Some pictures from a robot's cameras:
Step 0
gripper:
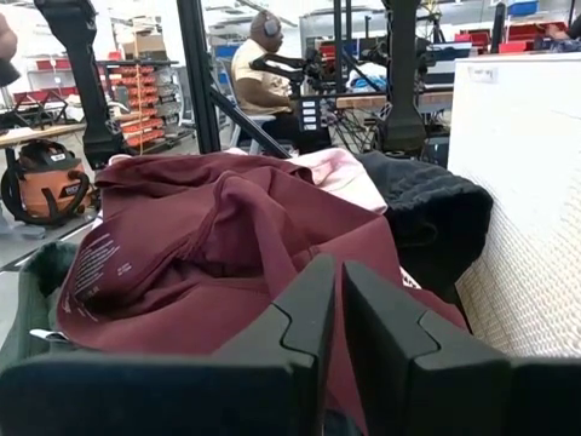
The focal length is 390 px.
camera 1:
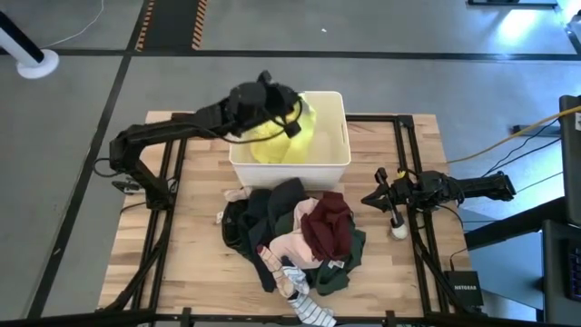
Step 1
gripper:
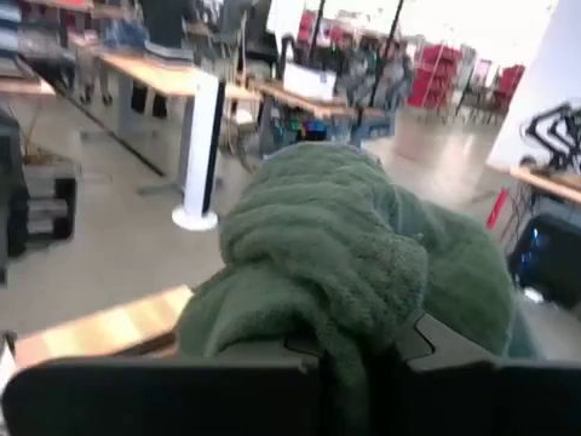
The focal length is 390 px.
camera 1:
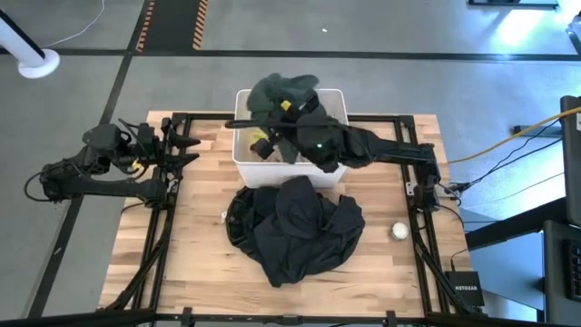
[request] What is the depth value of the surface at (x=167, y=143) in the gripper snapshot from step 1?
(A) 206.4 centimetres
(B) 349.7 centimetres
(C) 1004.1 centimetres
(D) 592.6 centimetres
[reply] B
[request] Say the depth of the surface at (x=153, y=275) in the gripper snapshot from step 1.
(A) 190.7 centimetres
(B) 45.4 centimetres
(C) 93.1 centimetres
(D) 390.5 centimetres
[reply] A
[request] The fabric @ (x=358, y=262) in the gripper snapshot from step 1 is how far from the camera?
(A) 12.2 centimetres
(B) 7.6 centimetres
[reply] B
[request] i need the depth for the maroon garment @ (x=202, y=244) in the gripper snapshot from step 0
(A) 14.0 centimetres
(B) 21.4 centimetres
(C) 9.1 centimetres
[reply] B
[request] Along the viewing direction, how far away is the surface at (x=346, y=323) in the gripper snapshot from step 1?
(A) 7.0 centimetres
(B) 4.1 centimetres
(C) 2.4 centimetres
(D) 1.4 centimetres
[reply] A
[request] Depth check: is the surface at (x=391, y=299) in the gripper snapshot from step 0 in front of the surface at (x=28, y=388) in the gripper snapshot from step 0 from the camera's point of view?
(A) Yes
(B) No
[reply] B
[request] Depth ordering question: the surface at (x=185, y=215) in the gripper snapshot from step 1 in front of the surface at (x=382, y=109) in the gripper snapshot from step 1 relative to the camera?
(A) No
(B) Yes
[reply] B
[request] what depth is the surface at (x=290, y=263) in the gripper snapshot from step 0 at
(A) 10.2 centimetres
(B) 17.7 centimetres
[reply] B
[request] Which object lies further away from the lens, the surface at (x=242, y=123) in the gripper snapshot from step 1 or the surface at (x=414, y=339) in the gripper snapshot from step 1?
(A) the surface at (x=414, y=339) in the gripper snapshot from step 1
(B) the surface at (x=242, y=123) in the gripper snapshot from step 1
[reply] B
